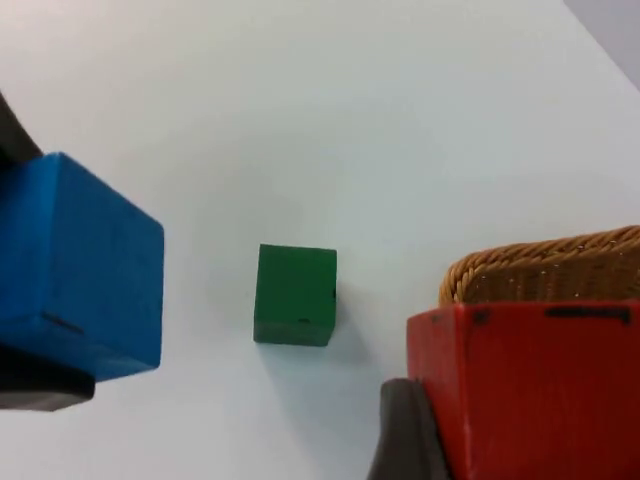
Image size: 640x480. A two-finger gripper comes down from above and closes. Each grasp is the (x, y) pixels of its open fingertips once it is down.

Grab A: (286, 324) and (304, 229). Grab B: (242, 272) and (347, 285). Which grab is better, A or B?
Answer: B

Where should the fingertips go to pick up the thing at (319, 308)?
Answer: [[239, 297], [347, 304]]

